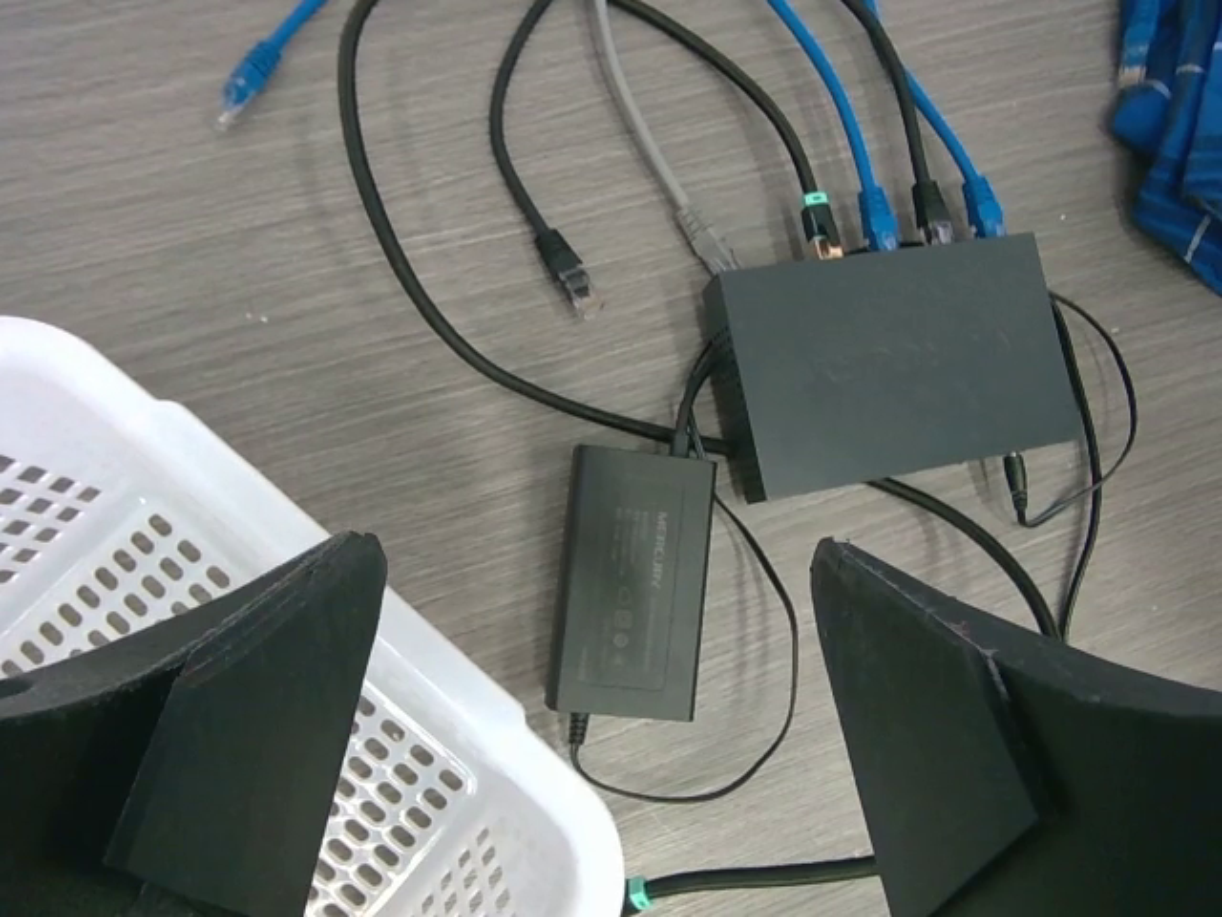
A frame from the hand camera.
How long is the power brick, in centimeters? About 10.3 cm
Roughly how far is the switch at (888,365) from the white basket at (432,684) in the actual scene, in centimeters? About 23.1 cm
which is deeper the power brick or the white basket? The power brick
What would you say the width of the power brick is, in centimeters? About 5.8 cm
